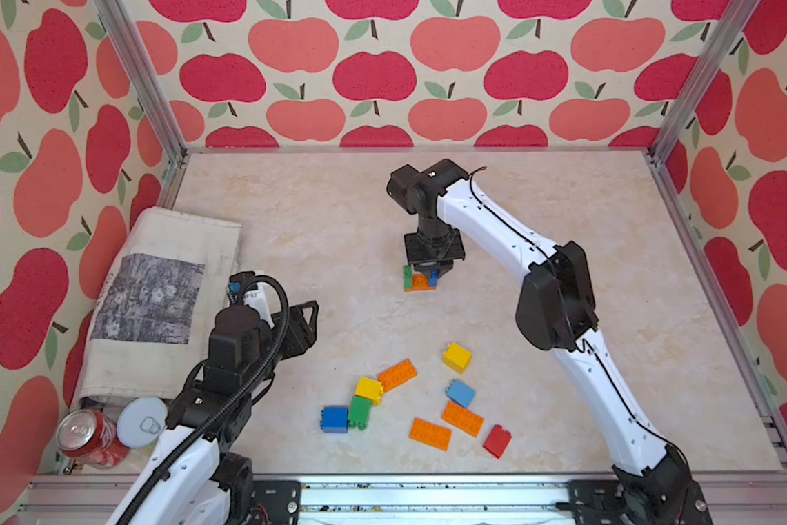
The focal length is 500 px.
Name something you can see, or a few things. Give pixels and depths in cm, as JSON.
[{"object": "orange lego plate", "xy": [455, 414], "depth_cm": 83.4}, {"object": "blue lego brick", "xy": [333, 419], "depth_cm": 81.4}, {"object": "red lego brick", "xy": [497, 441], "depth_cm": 80.6}, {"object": "green lego brick", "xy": [359, 408], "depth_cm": 83.2}, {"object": "folded beige printed cloth", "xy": [163, 286], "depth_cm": 92.7}, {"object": "orange lego plate", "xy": [401, 374], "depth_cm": 88.0}]
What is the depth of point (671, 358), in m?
0.90
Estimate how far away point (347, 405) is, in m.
0.83
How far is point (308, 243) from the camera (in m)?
1.06
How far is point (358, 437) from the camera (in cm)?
81.7
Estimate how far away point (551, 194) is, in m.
1.16
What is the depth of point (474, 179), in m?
1.18
